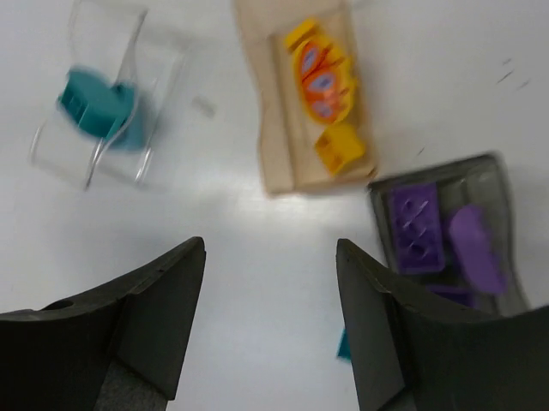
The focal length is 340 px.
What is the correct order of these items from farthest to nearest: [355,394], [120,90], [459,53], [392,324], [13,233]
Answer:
[13,233], [120,90], [355,394], [459,53], [392,324]

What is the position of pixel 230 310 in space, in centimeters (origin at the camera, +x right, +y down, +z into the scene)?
(-4.9, 10.1, 31.7)

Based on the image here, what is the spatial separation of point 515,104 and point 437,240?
0.121 meters

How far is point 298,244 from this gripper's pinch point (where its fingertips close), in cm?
15.2

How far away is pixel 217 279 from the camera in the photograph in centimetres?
32.2

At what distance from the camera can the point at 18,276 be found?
0.401 m

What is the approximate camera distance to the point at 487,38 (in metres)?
0.256

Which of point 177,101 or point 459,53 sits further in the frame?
point 177,101

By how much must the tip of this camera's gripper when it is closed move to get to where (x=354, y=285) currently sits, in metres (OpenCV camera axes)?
(0.029, 0.007, -0.041)

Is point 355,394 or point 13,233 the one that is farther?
point 13,233

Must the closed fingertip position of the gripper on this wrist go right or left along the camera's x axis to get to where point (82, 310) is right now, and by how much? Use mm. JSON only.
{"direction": "left", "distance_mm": 36}

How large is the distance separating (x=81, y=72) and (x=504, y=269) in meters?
0.377

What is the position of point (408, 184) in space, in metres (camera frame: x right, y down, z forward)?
(0.091, -0.013, 0.242)

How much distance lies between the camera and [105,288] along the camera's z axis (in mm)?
89

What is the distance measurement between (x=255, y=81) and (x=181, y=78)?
0.081 m

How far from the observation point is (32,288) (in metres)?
0.394

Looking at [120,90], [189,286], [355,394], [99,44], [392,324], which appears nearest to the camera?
[392,324]

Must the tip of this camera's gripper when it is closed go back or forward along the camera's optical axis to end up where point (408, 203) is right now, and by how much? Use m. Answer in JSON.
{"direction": "forward", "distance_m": 0.100}

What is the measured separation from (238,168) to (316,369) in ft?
0.634

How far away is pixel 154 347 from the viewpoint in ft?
0.308

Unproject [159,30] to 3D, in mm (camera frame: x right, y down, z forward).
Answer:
(-126, -179, 345)

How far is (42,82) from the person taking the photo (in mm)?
394

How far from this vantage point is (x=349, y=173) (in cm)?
28.5

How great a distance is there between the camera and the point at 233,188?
31.8 centimetres

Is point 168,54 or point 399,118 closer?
point 399,118

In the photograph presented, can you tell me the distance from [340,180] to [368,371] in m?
0.208

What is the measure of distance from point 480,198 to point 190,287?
8.99 inches
